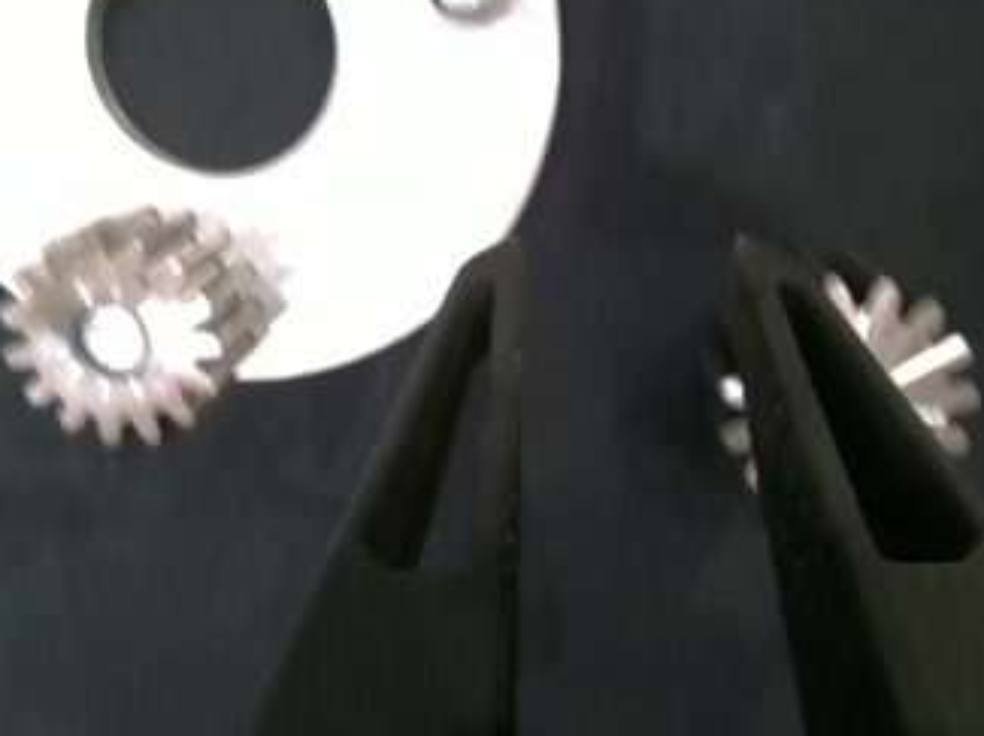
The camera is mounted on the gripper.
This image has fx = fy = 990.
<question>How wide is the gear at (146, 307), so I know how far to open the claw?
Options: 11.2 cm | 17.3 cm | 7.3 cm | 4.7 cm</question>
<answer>4.7 cm</answer>
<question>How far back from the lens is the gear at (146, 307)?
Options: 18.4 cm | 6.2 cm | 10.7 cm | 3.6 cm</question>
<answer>18.4 cm</answer>
